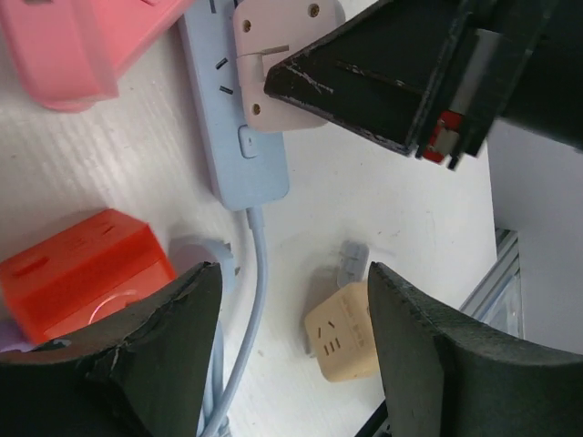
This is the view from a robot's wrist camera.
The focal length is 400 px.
Would the gripper still be short of the strip located at <238, 147> after advancing 10 in in the direction it points? (Y/N) -> N
Tell me the distance from the viewpoint to the plug located at <271, 59>. -> 8.3 in
